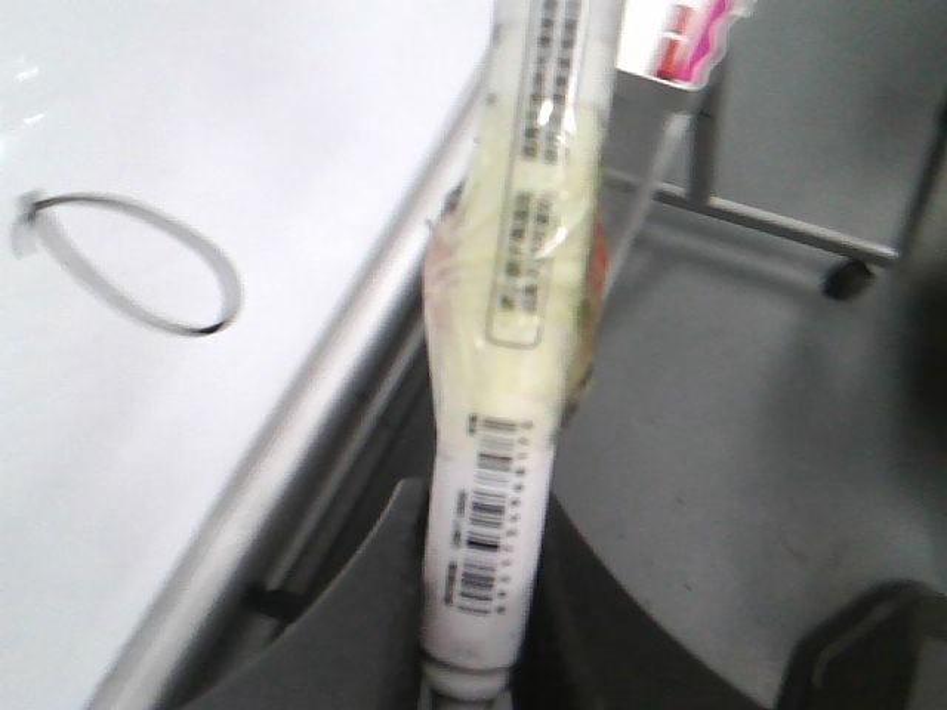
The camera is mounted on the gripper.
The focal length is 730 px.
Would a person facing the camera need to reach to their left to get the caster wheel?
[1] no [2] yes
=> [2]
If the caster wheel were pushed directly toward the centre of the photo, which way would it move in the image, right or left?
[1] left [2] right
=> [1]
